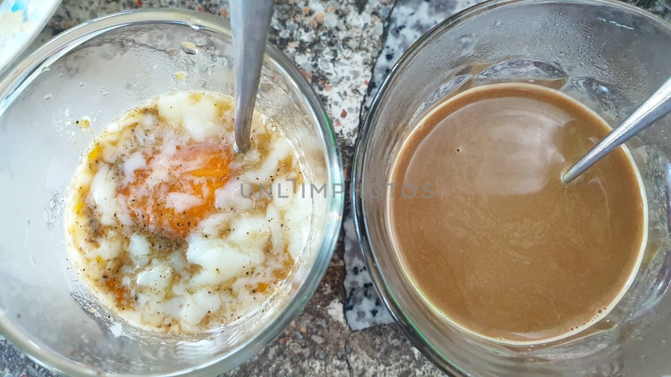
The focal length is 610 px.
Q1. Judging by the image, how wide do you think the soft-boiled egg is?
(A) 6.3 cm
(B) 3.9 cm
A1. A

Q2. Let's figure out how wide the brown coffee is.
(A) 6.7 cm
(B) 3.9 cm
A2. A

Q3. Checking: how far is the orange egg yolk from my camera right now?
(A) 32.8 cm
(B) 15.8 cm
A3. B

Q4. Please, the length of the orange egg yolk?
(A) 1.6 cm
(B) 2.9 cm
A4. B

